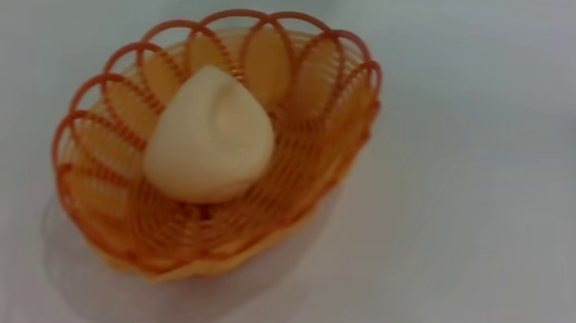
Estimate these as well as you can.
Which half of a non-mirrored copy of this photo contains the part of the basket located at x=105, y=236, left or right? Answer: left
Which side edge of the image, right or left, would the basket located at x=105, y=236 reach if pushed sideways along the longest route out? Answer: right
